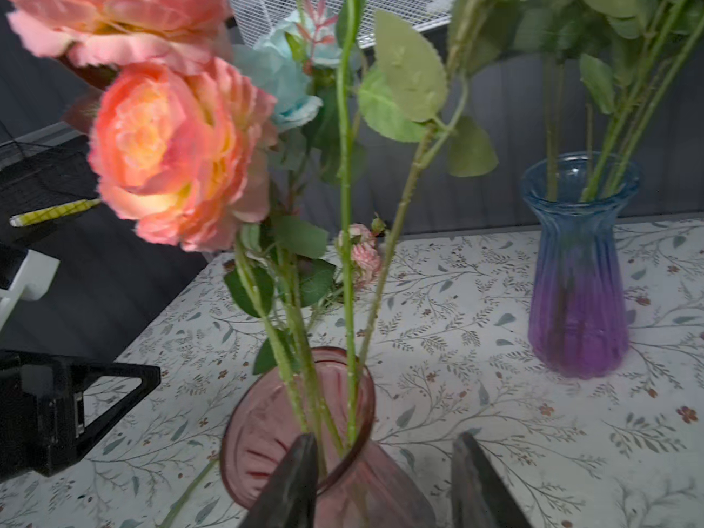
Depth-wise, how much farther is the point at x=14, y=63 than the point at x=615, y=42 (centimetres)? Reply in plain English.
The gap is 40.2 cm.

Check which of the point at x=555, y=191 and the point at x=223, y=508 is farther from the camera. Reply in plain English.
The point at x=223, y=508, by depth.

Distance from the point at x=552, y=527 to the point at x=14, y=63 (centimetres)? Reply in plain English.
Estimated: 100.9 cm.

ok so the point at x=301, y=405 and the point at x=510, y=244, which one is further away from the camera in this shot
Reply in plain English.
The point at x=510, y=244, by depth.

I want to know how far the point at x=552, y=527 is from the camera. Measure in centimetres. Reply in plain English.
31.4 cm from the camera.

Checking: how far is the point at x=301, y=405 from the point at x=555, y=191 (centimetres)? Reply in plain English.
Roughly 29.4 cm in a straight line.

